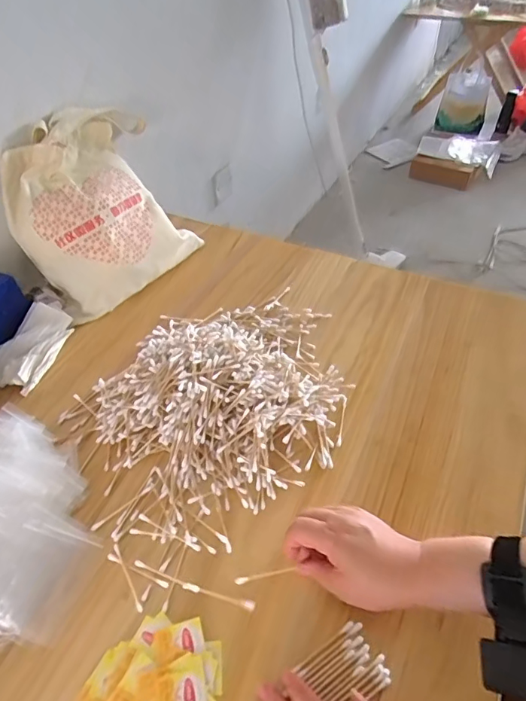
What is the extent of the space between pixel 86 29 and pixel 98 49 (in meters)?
0.052

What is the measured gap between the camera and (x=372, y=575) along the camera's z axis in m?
0.422

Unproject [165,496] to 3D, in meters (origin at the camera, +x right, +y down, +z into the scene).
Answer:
(-0.109, 0.161, 0.532)

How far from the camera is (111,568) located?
490 mm

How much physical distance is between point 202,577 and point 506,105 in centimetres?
255.2

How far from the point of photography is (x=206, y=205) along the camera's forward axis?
171.7 cm

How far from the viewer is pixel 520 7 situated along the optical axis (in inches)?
75.08

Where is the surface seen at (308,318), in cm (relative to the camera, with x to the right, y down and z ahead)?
(7.1, -5.1, 72.0)

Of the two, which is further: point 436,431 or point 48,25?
point 48,25

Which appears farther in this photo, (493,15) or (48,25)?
(493,15)

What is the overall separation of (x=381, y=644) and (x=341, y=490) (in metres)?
0.148

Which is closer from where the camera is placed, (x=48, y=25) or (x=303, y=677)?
(x=303, y=677)

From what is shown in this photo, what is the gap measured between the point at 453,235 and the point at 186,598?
1.772 metres

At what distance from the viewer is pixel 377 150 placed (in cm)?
215.4

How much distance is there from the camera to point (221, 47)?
1.171 m

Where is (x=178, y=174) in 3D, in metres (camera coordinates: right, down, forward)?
(-0.297, -0.621, 1.597)

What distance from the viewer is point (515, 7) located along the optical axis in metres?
1.911

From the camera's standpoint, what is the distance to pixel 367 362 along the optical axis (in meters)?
0.658

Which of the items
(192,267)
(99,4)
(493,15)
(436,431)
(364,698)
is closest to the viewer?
(364,698)

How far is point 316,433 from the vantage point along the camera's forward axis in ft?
1.871

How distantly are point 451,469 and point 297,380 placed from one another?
0.204 m

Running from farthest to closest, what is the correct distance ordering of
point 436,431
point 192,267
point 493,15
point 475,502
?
point 493,15, point 192,267, point 436,431, point 475,502

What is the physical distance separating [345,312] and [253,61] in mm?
848
